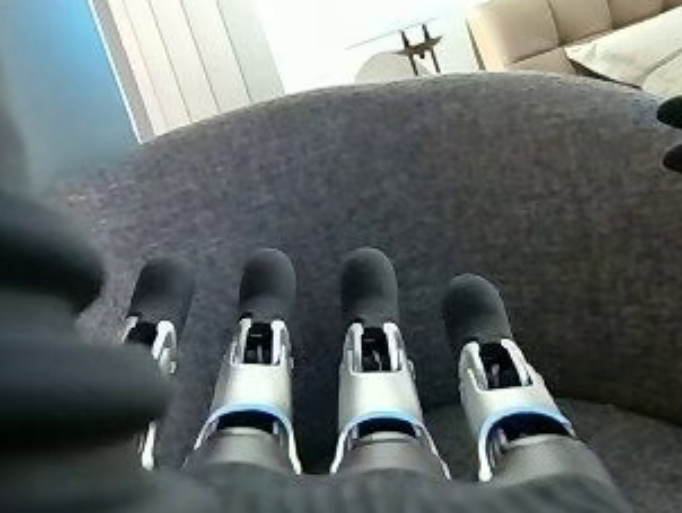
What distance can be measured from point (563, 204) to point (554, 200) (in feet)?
0.033

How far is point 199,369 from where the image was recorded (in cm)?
73.7

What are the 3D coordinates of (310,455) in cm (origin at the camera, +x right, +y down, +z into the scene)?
(-3.6, 20.7, 82.1)

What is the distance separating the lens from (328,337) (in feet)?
2.712

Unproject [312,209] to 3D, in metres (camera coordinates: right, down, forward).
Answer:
(-0.035, -0.057, 0.832)

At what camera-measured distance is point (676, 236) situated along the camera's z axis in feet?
2.150

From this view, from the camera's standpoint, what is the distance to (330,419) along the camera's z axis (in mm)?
830

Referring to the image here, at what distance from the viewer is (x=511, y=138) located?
2.513 ft

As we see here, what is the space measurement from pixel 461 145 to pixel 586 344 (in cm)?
23.7

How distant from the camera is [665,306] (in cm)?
67.8

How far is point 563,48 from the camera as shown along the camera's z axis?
210.8 cm

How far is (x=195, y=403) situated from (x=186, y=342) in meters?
0.059

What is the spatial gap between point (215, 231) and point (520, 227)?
0.332m

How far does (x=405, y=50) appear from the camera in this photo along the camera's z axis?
6.273 feet

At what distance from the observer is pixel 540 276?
30.04 inches

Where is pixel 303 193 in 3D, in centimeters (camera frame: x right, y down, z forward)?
(-4.6, -7.6, 83.5)

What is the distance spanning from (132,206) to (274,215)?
16.4 centimetres

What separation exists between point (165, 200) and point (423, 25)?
1.342 m
